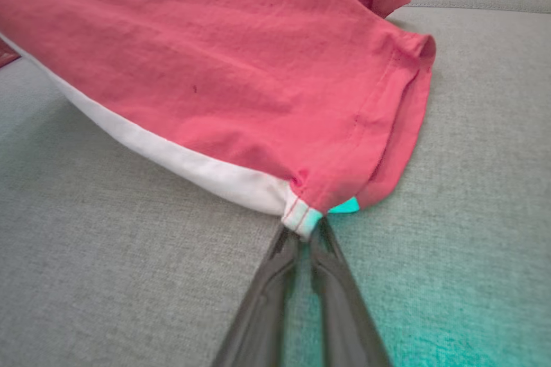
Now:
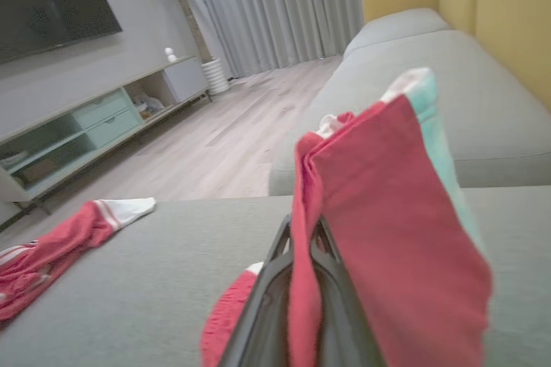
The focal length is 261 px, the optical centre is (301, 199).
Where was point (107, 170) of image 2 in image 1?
hidden
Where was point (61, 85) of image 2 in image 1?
out of view
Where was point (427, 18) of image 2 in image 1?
out of view
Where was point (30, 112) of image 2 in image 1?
out of view
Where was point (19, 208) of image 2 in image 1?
out of view
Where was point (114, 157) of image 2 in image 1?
hidden
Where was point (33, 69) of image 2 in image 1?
out of view
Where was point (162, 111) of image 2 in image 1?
out of view
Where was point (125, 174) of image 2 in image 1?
hidden
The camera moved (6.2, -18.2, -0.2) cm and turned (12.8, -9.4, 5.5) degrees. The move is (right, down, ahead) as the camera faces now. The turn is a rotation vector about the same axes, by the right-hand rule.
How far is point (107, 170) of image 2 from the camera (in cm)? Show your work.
Same point in image 1: hidden, so can't triangulate
Depth ≈ 198.8 cm
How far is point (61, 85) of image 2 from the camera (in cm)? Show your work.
Same point in image 1: out of view, so can't triangulate
Depth ≈ 191.2 cm
